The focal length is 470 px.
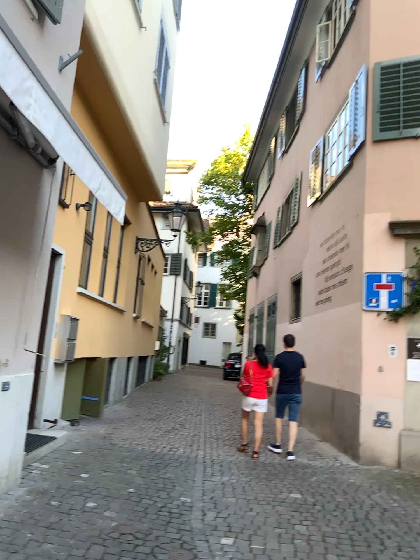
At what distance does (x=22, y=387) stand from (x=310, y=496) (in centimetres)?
304

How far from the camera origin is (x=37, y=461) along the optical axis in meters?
4.80

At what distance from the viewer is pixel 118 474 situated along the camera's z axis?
4781mm

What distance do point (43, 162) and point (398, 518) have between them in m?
4.69

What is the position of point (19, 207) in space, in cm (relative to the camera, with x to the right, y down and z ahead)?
(-160, -56, 393)

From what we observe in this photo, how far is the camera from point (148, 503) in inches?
163

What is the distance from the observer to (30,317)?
419 cm

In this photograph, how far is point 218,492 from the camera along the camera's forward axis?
15.1 feet

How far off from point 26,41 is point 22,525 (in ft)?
12.5

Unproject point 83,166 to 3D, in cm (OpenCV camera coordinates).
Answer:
(-85, -73, 314)

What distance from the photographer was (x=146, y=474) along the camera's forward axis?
4906 mm

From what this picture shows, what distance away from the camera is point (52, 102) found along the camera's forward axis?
8.12 ft

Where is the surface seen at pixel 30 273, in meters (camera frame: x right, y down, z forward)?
(-1.58, 0.00, 4.12)

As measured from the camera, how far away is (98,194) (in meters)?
3.69

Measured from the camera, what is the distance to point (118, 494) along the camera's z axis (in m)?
4.24
